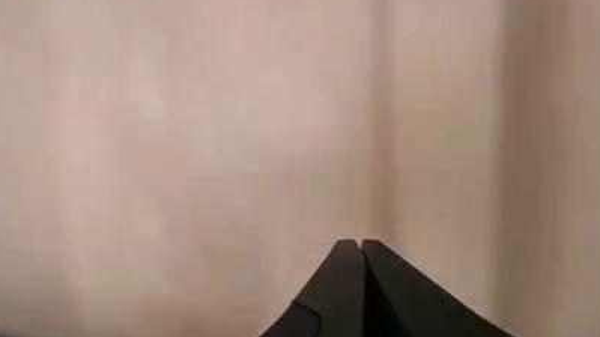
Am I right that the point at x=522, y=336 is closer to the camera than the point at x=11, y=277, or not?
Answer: Yes
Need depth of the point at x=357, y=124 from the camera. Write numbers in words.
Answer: Twenty centimetres
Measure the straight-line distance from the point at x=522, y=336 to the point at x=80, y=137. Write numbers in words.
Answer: Twenty-one centimetres
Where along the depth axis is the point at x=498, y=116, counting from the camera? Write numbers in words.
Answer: Nineteen centimetres
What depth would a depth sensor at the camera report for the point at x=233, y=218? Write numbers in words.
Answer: Twenty-one centimetres
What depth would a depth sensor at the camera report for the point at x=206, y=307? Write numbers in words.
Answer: Twenty-two centimetres
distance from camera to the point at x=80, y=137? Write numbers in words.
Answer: Twenty-one centimetres
